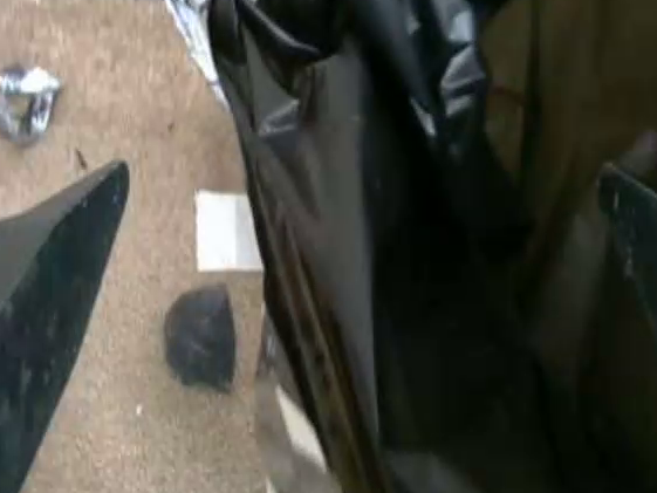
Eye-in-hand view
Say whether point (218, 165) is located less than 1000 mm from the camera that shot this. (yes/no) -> Yes
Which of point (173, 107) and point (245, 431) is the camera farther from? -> point (173, 107)
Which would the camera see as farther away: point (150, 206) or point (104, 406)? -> point (150, 206)
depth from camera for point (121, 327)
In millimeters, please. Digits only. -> 404
